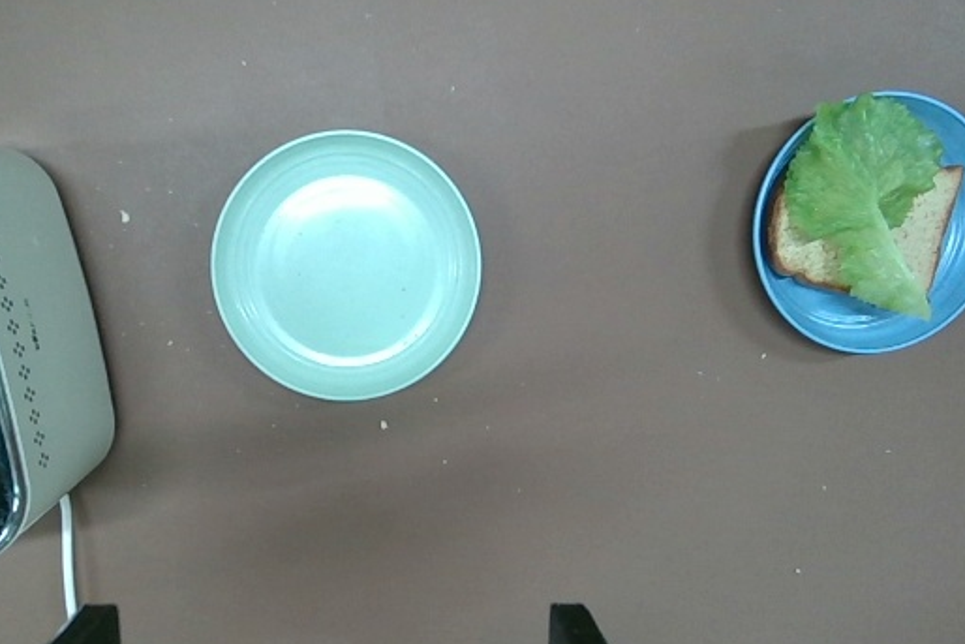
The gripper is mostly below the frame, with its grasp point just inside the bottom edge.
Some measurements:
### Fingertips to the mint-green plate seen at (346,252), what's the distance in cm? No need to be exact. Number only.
41

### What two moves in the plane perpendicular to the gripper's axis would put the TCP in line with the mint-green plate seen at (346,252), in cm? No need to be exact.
2 to the left, 10 up

